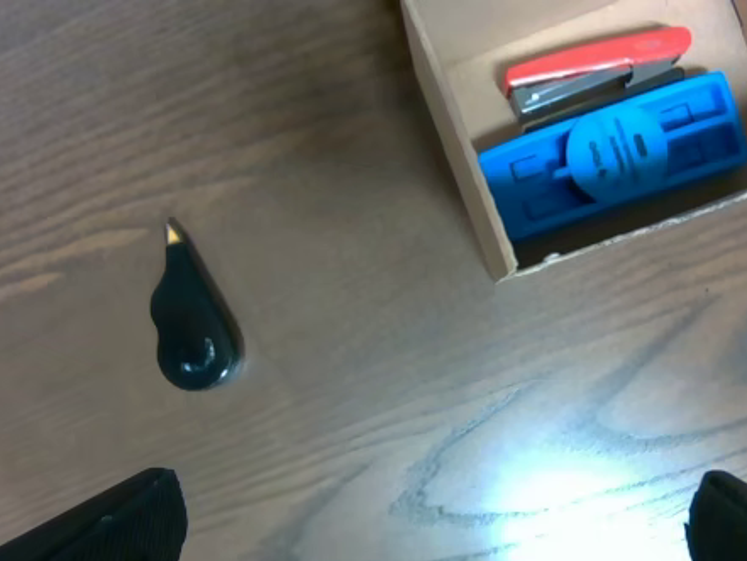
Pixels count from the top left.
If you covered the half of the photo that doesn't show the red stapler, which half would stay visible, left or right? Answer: right
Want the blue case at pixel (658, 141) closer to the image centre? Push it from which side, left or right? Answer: right
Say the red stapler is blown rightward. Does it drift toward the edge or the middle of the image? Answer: the edge
